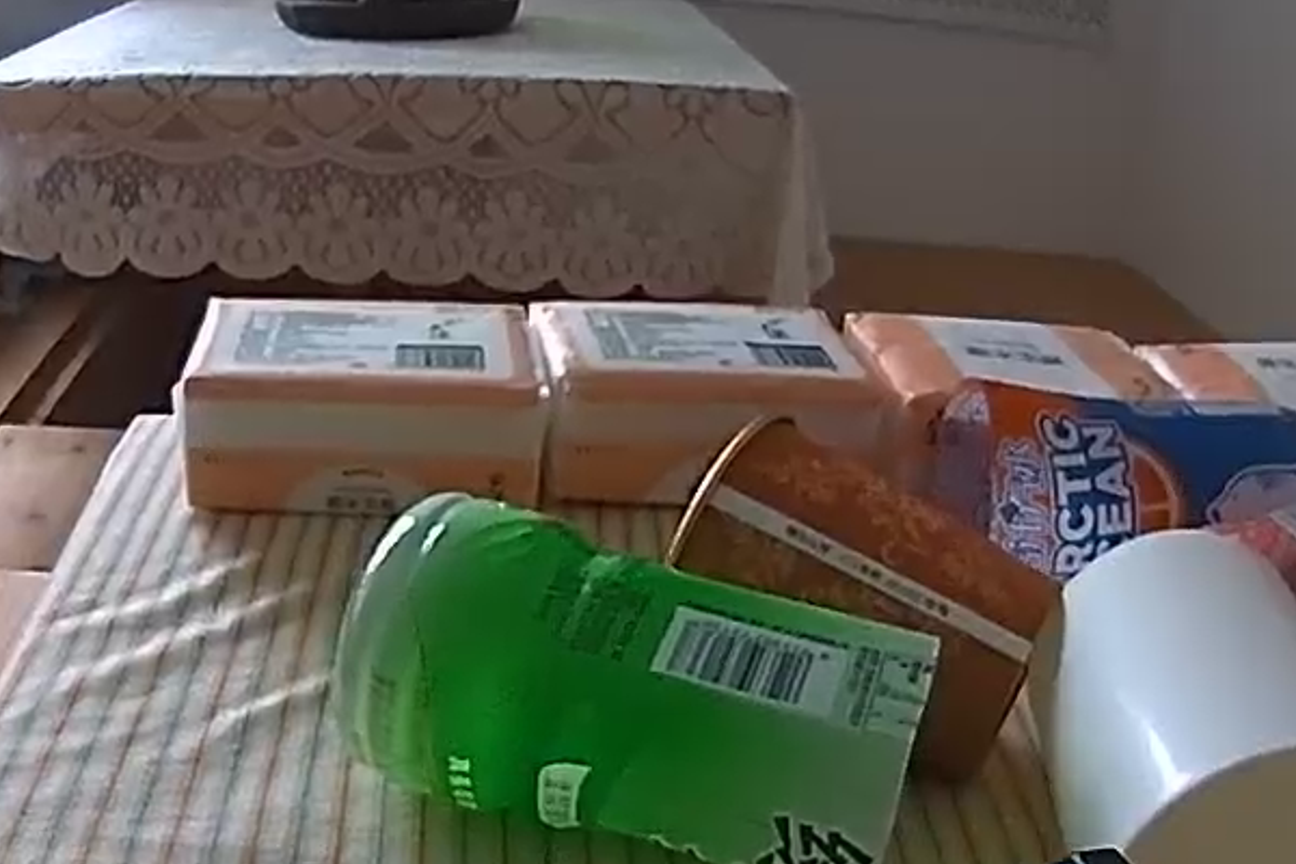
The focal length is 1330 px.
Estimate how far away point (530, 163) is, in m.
1.06
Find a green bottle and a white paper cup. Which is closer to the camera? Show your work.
Green bottle: at (508, 670), depth ≈ 25.9 cm
White paper cup: at (1217, 748), depth ≈ 20.9 cm
Depths: 20.9 < 25.9
Closer: white paper cup
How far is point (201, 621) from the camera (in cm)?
35.8
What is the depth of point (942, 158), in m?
1.77
